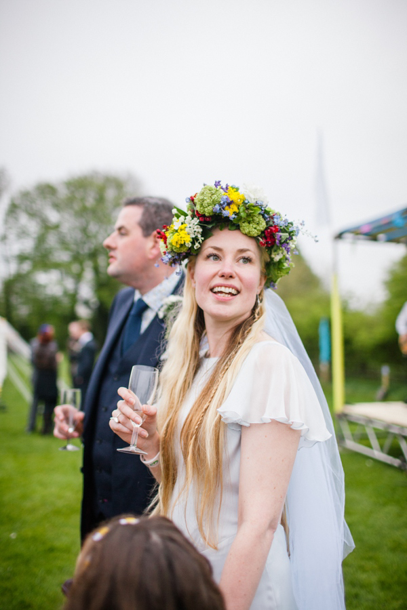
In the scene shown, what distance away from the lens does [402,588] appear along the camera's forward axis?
3361mm

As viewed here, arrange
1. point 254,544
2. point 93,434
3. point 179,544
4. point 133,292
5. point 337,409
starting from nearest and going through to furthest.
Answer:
point 179,544, point 254,544, point 93,434, point 133,292, point 337,409

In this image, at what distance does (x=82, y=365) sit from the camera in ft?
28.3

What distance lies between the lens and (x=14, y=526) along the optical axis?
4.51 metres

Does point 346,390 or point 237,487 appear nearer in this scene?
point 237,487

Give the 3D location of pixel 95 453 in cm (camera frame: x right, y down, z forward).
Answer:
(-67, 92, 240)

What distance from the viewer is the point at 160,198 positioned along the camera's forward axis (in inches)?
114

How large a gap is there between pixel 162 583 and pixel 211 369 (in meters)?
0.97

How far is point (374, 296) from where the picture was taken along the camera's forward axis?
13.4 meters

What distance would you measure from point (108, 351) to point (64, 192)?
27033 millimetres

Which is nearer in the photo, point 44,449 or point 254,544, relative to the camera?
point 254,544

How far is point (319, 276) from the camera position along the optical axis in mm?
22312

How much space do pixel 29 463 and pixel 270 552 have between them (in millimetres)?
6297

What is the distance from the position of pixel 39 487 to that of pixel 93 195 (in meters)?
24.3

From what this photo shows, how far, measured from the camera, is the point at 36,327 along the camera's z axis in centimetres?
2819

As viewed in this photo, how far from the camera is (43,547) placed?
408 cm

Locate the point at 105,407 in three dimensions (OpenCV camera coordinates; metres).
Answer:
(-0.62, 0.65, 2.45)

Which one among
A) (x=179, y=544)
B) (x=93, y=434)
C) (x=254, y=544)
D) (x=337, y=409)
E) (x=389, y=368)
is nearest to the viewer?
(x=179, y=544)

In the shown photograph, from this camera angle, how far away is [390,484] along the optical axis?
554cm

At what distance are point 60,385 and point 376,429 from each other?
994 cm

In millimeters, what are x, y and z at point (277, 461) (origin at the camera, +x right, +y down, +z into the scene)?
(252, 538, 1323)

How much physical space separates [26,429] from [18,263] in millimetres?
20324
